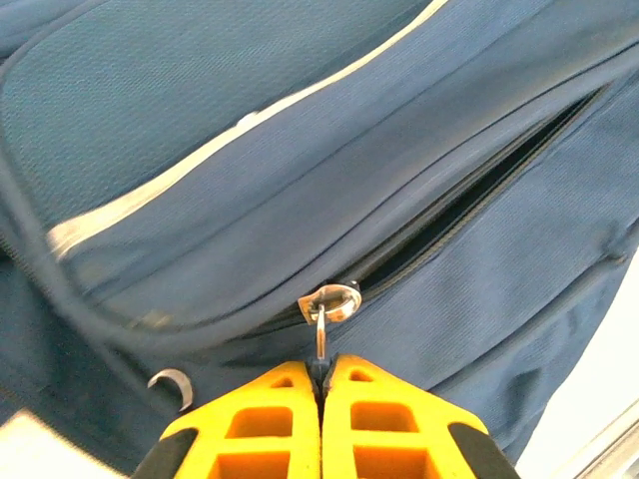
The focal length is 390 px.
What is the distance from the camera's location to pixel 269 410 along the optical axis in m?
0.072

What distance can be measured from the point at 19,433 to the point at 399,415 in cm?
19.6

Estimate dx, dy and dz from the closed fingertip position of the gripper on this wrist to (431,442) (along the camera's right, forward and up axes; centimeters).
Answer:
(1.5, -3.5, 0.4)

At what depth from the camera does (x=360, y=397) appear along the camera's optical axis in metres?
0.072

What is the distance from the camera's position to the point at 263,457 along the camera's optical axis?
0.193ft

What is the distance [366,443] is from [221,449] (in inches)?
0.87

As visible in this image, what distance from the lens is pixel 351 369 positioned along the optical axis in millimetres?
84

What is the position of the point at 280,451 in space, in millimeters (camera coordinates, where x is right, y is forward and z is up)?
(-5, 58, -32)

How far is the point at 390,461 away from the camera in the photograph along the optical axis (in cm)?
5.9

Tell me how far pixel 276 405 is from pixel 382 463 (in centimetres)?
2.1

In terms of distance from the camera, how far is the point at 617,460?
0.284m

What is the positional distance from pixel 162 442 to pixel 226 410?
12mm

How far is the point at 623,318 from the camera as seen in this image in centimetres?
32.4

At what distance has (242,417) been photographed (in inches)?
2.79

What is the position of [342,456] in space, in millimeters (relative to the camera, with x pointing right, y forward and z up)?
(4, 56, -31)

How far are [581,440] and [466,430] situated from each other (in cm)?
29.6

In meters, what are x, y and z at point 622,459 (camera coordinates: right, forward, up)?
(0.225, 0.286, -0.162)

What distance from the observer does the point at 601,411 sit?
290 mm
